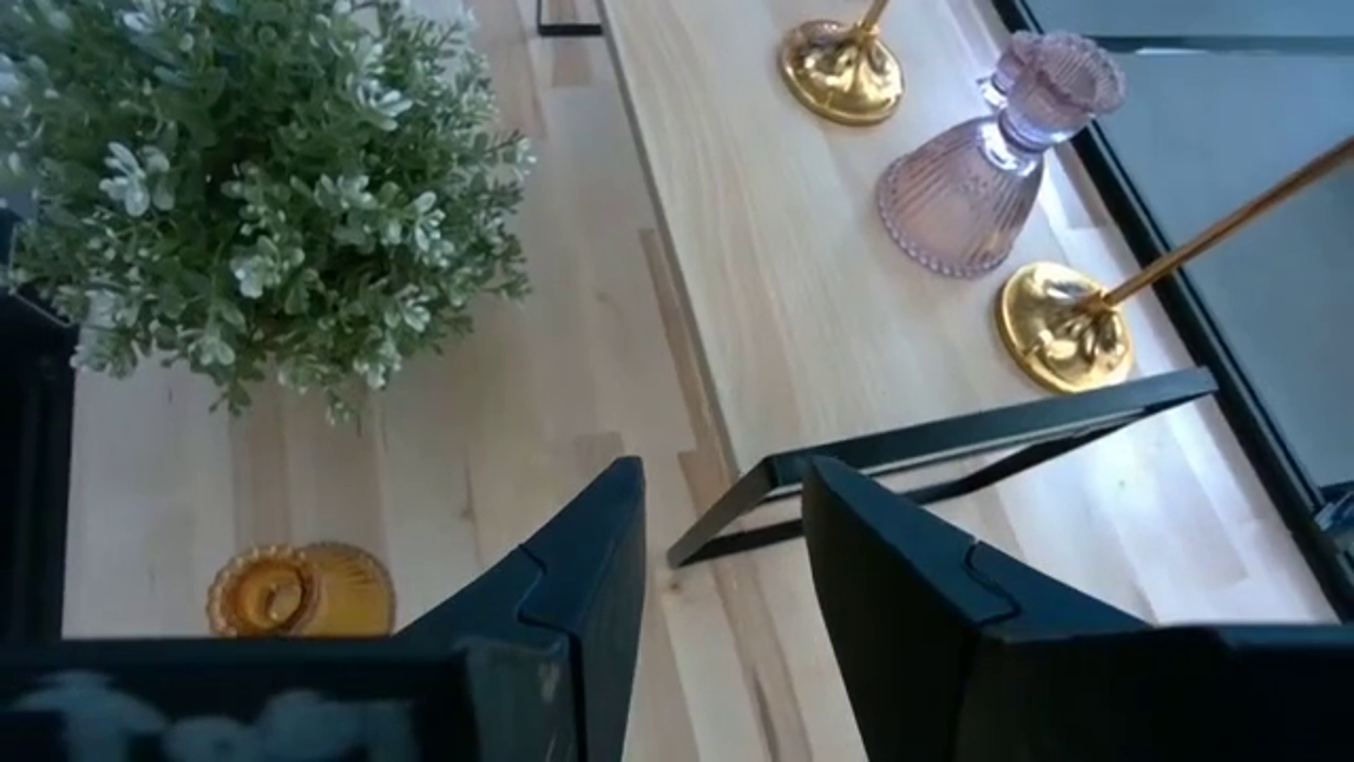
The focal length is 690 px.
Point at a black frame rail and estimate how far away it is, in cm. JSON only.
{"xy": [1054, 424], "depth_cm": 25.4}
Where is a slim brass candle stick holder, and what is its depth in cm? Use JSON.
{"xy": [838, 64], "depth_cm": 33.1}
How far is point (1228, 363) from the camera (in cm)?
50.8
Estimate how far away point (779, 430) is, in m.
0.264
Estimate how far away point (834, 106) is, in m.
0.332
